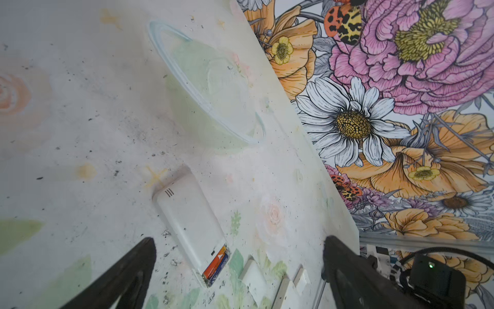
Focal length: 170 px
Q1. How far in front of the end effector tip, along its axis, is the orange battery?
A1. 6.8 centimetres

Q2. Q: lateral offset of the orange battery from the end effector's fingertips.
A2. Left by 3.7 centimetres

Q3. Operator here: in the gripper camera, should I jog up or down to aim at the orange battery?
A3. Down

